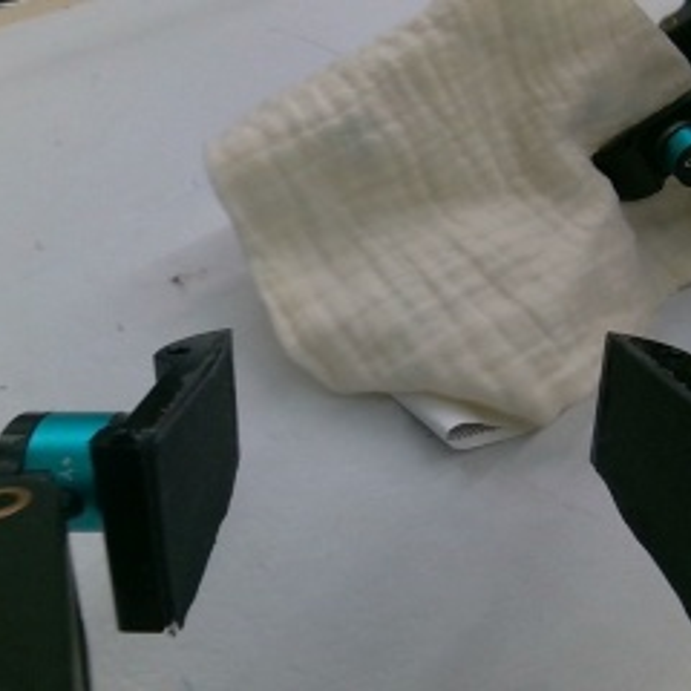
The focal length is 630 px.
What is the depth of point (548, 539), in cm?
16.4
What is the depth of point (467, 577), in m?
0.157
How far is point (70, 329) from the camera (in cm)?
20.7
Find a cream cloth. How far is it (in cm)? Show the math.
Pixel: (453, 254)
Opposite edges: (297, 362), (659, 32)
Span in the image = √((659 − 297)² + (362 − 32)²) = 490 px
Real span ≈ 15.5 cm
Distance = focal length × real span / span in the image = 630 × 15.5 / 490 = 19.9 cm
